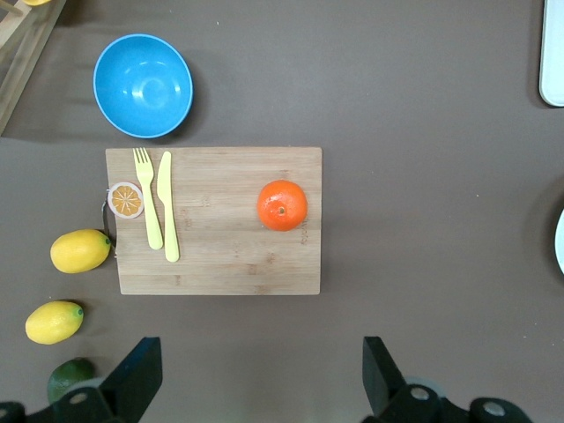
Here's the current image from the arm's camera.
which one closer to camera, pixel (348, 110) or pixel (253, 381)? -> pixel (348, 110)
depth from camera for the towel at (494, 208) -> I don't see any towel in this image.
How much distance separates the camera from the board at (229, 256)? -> 548mm
